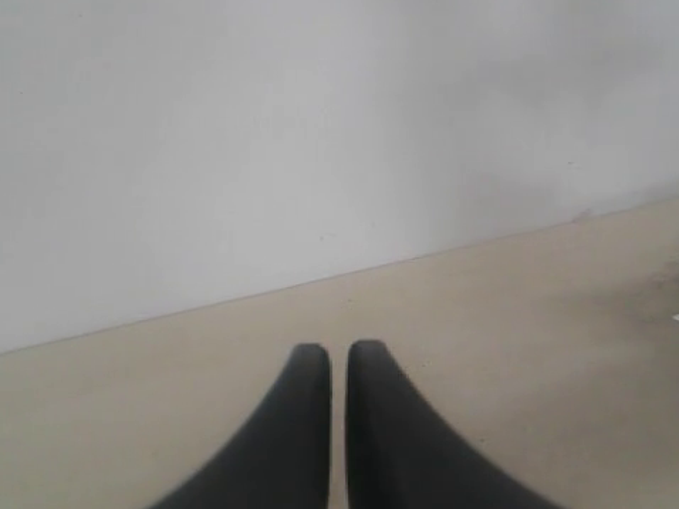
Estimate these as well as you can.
<question>how far apart pixel 88,117 and pixel 345,246
Answer in inches. Roughly is fine. Answer in JSON.</question>
<answer>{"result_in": 11}</answer>
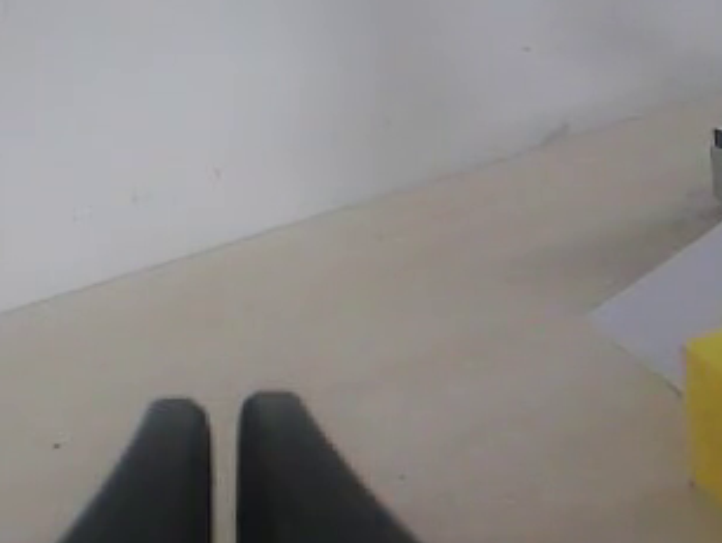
<question>how far apart pixel 524,5 and pixel 581,400
Answer in inches. Roughly is fine. Answer in JSON.</question>
<answer>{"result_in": 12}</answer>
